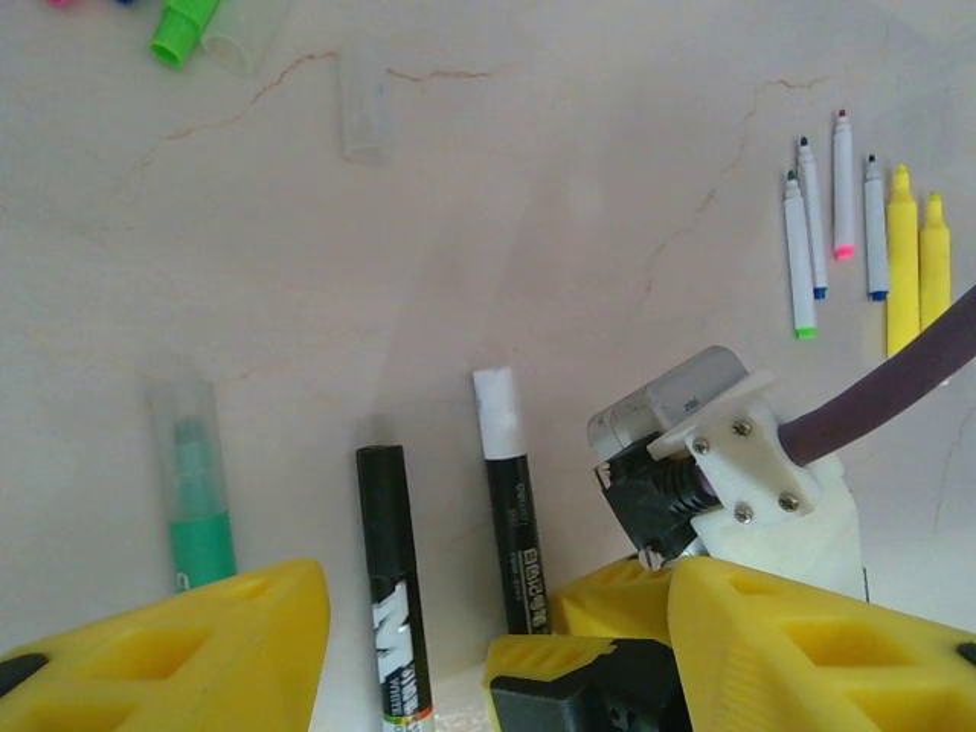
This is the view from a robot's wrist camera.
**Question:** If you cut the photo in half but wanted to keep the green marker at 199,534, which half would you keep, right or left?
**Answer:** Left

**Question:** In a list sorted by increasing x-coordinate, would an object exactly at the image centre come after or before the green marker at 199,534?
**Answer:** After

